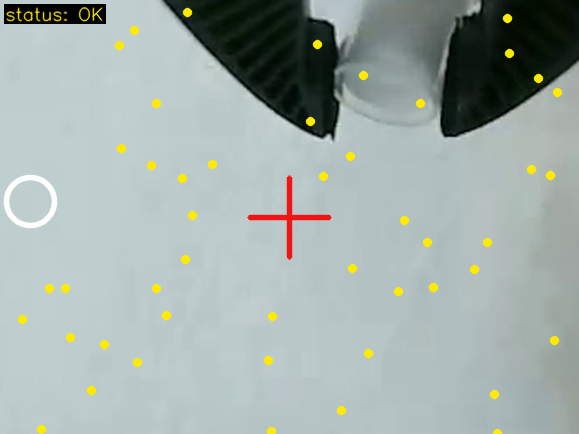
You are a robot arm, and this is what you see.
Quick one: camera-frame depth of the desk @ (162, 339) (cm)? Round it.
Roughly 25cm.
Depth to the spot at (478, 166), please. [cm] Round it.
Roughly 22cm.
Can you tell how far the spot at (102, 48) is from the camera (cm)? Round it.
Roughly 25cm.
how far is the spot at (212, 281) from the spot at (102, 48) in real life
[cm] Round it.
Roughly 8cm.
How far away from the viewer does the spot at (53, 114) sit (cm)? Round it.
Roughly 25cm.
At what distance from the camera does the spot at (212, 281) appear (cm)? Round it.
Roughly 24cm.
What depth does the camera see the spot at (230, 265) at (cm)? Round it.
Roughly 24cm.
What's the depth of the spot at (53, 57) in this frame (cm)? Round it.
Roughly 25cm.
